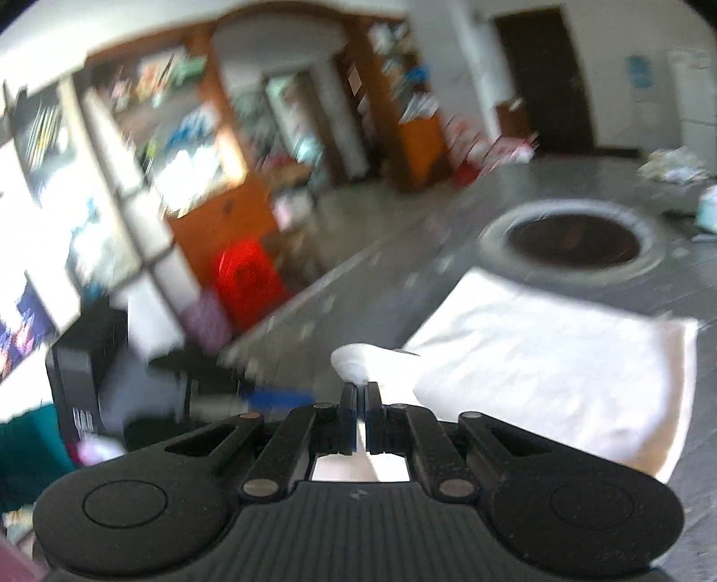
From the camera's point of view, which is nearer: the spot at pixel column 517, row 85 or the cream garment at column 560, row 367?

cream garment at column 560, row 367

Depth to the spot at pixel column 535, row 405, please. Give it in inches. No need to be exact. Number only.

9

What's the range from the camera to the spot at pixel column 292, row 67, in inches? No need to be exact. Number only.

148

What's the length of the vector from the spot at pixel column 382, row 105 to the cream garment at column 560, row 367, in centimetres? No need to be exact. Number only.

350

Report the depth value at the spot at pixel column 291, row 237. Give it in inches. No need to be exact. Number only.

81

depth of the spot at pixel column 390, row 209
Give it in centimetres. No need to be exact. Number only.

324

